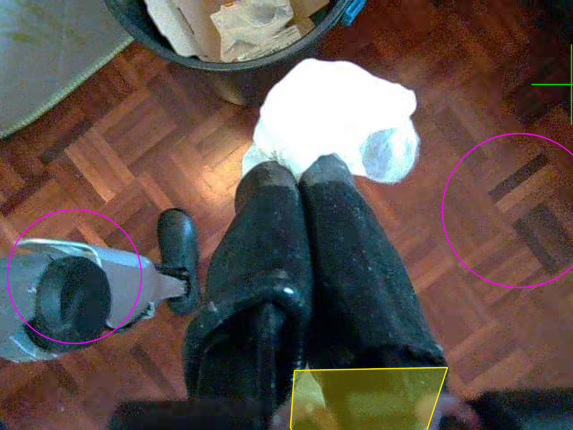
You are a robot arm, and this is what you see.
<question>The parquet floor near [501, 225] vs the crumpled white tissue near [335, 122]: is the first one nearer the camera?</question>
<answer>no</answer>
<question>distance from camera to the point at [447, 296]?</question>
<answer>661mm</answer>
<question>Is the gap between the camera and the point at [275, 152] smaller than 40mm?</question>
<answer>no</answer>
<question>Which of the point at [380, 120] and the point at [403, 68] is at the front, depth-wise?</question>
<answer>the point at [380, 120]</answer>
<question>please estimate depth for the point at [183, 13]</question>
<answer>458mm</answer>
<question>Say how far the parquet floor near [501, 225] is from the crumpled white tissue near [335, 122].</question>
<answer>687mm</answer>
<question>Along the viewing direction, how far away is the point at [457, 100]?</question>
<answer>628mm</answer>
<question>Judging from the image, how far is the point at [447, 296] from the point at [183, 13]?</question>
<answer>629mm</answer>
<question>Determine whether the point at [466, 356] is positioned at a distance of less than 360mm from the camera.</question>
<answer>no</answer>
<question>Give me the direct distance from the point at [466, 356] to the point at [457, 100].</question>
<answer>468mm</answer>
